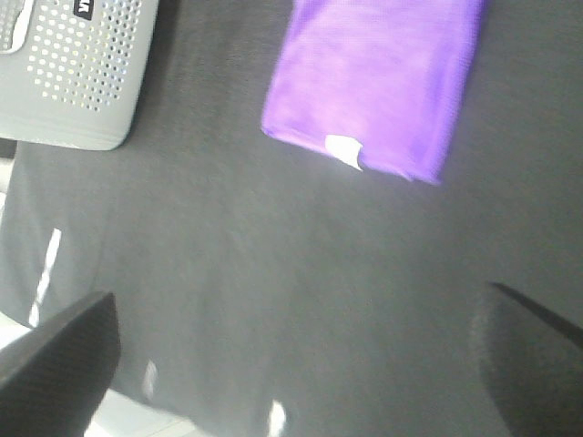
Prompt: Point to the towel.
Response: (378, 82)

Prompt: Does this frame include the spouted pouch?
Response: no

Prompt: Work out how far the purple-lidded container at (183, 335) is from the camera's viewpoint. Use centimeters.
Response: not in view

